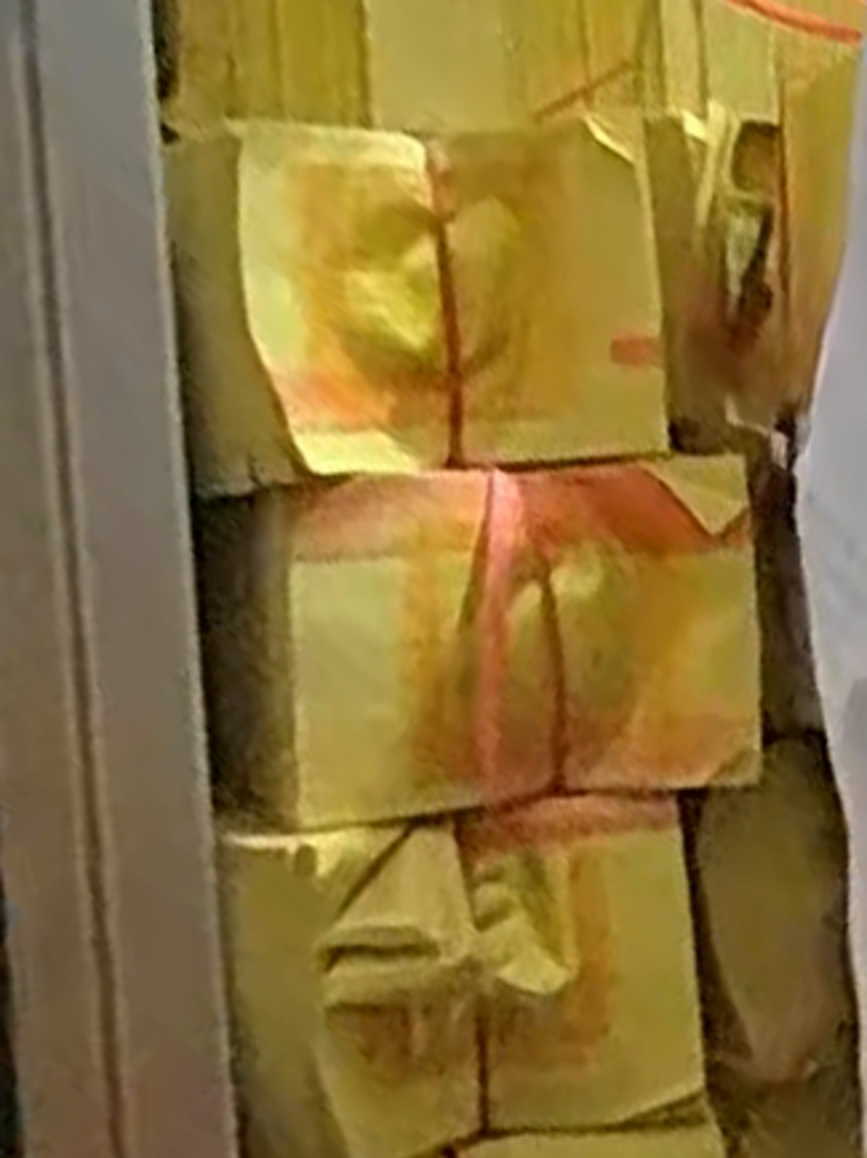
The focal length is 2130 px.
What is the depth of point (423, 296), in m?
0.92
